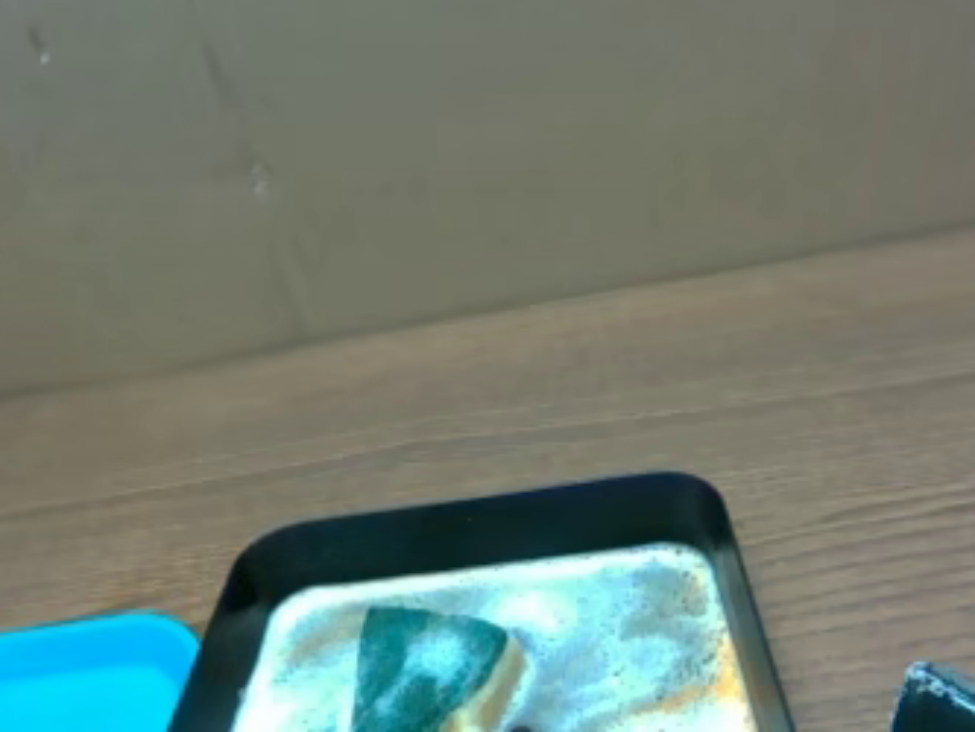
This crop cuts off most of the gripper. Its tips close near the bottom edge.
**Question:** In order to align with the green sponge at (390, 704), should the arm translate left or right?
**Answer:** Left, no doubt.

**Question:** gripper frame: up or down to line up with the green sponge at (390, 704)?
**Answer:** Go down.

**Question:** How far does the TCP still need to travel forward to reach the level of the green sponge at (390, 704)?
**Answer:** 15.2 centimetres ahead.

